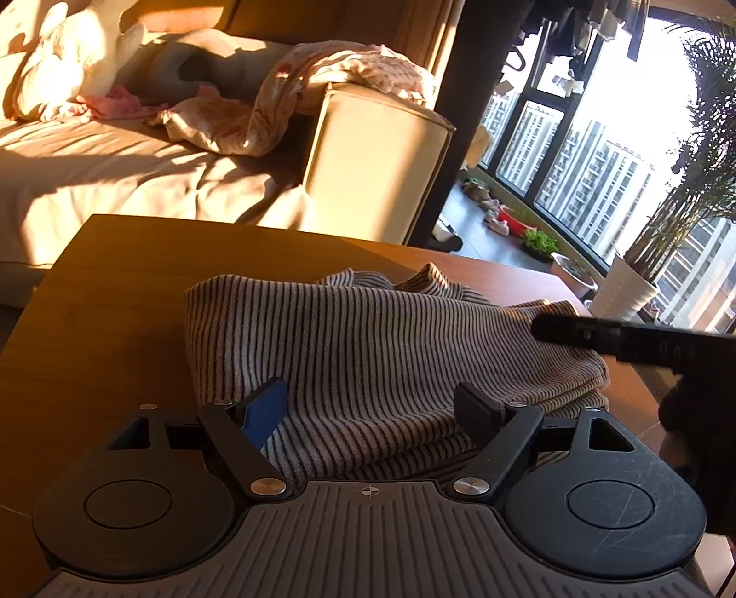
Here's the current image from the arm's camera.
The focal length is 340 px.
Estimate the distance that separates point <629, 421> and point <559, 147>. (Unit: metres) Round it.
2.86 m.

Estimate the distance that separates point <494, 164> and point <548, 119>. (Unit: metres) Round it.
0.83 m.

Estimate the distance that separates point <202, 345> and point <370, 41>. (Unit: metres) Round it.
1.28 m.

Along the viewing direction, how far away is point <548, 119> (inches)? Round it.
95 in.

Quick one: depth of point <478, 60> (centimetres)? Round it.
90 cm.

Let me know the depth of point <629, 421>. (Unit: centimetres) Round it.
25 cm.

